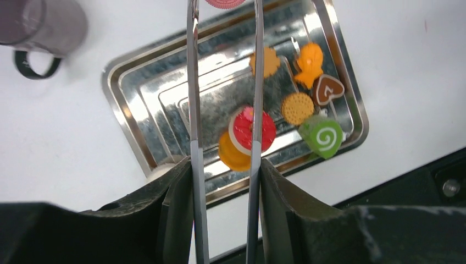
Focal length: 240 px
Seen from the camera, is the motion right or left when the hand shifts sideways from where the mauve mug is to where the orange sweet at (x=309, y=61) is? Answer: right
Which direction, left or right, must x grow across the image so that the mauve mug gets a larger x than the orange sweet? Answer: left
